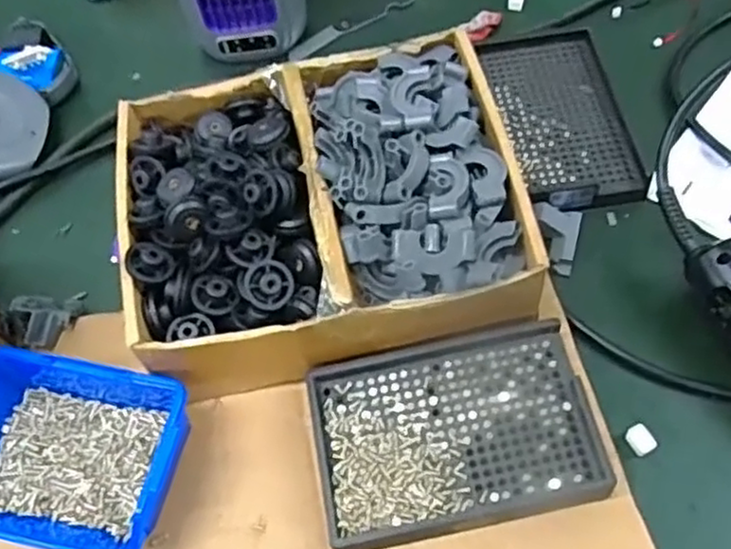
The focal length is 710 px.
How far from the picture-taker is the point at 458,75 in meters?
0.397

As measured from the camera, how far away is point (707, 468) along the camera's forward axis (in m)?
0.348

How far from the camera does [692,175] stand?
0.439 meters

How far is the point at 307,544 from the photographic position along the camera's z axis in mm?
349

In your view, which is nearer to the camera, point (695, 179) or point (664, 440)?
point (664, 440)

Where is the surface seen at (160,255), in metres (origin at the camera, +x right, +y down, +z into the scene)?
(-0.100, -0.009, 0.354)

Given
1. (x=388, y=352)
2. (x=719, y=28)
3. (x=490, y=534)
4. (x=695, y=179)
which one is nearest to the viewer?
(x=490, y=534)

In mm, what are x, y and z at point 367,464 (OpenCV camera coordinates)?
(1, 93, 350)

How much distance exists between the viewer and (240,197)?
362 millimetres

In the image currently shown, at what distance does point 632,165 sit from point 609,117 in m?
0.041

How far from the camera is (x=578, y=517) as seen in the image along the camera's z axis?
13.45 inches

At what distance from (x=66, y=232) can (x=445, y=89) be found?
256mm

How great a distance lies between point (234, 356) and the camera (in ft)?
1.234

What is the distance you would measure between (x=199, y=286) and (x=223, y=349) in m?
0.039

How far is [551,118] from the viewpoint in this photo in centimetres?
45.9

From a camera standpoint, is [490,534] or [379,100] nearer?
[490,534]

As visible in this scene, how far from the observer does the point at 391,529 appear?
1.084 feet

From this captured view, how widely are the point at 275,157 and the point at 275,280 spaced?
2.69 inches

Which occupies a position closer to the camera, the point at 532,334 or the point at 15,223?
the point at 532,334

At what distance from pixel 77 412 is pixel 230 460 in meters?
0.085

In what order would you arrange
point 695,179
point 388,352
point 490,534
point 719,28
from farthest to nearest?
1. point 719,28
2. point 695,179
3. point 388,352
4. point 490,534

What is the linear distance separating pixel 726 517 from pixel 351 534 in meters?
0.181

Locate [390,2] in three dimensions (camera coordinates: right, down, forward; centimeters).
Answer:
(2.0, -20.9, 54.9)
